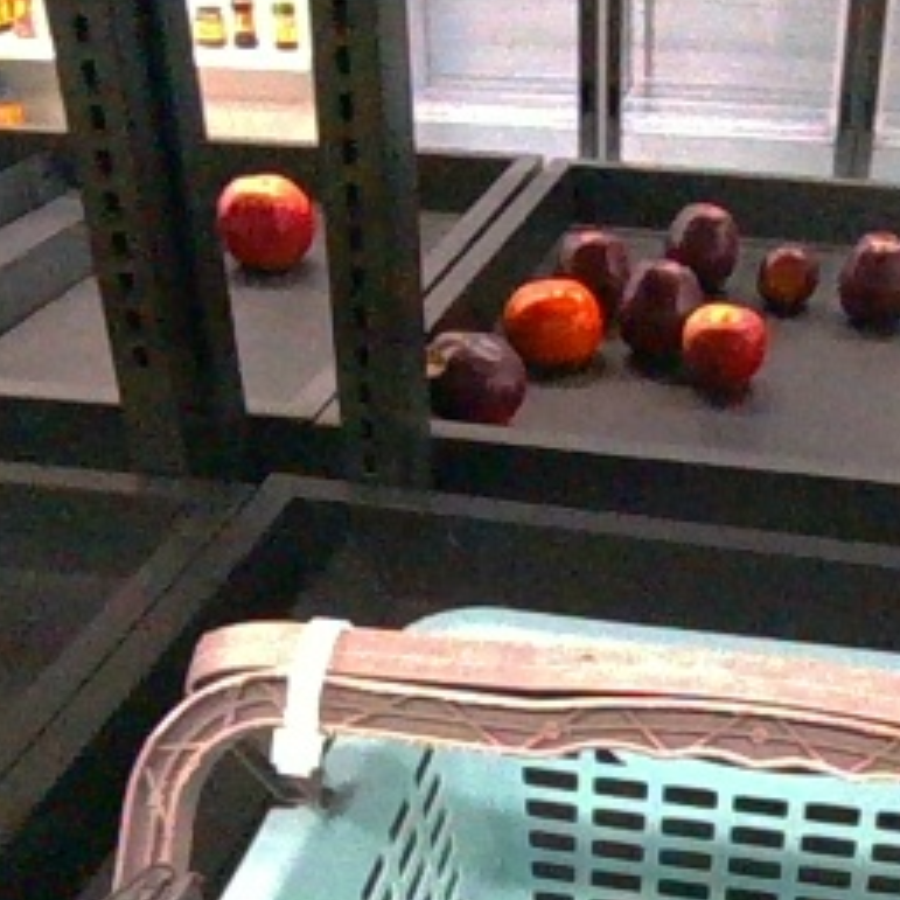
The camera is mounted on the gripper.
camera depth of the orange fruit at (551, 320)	125.6 cm.
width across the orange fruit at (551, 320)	8.9 cm.
